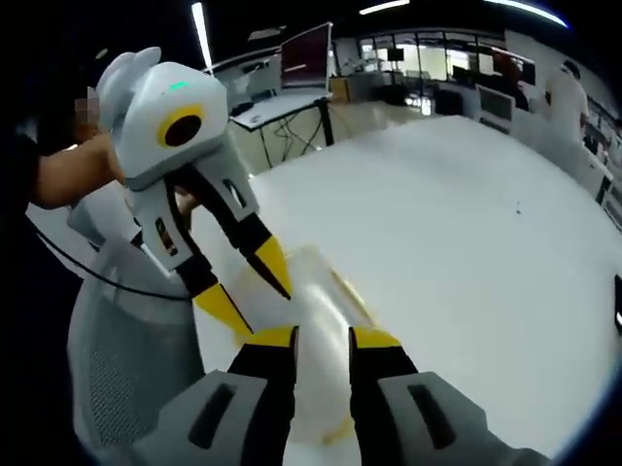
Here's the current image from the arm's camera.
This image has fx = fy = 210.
* **depth to pixel (315, 268) (inches):** 11
* **depth to pixel (161, 356) (inches):** 7
* **depth to pixel (308, 255) (inches):** 12
* **depth to pixel (223, 196) (inches):** 5
* **depth to pixel (431, 113) (inches):** 121
* **depth to pixel (436, 249) (inches):** 10
* **distance camera to pixel (384, 298) (inches):** 9
